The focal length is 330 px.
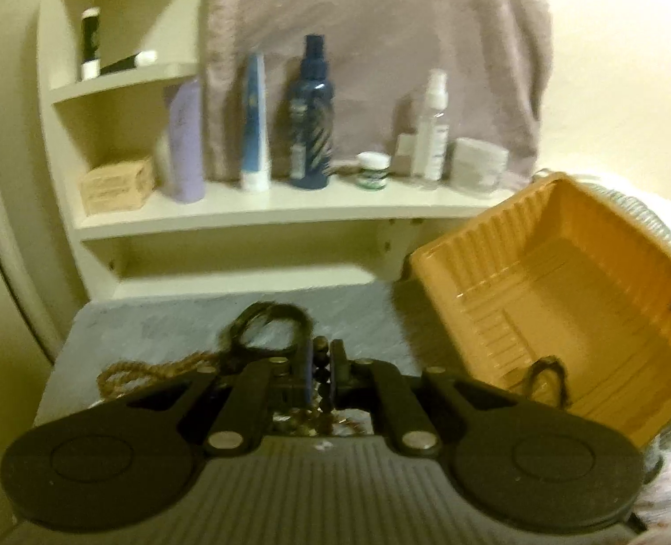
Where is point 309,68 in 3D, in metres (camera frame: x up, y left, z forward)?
(0.185, 0.022, 0.258)

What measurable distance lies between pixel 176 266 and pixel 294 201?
18.0 cm

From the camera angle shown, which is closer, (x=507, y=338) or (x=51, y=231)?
(x=507, y=338)

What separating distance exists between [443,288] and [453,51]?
26.6 cm

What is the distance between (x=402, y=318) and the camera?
311mm

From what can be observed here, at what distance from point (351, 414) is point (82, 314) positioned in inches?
11.22

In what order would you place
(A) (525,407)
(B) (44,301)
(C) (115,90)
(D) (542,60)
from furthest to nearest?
1. (B) (44,301)
2. (D) (542,60)
3. (C) (115,90)
4. (A) (525,407)

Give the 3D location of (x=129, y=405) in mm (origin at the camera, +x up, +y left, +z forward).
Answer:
(-34, 51, 65)

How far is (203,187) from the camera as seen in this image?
286mm

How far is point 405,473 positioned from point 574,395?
248 millimetres

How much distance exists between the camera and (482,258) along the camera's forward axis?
33.0cm

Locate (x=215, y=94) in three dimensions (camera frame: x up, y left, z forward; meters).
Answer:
(0.173, 0.115, 0.271)

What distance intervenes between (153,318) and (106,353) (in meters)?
0.060

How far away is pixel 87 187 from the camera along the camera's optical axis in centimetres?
23.9

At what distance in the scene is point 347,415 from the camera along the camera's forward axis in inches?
8.65

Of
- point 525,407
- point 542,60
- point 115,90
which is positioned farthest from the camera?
point 542,60

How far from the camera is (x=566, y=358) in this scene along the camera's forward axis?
231mm

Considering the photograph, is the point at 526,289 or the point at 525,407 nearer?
the point at 525,407

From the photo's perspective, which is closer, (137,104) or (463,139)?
(137,104)

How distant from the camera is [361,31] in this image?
0.267 meters

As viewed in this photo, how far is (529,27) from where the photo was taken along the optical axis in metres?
0.277

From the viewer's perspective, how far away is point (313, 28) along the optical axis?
257 millimetres

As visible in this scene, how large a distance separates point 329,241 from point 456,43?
0.960 ft
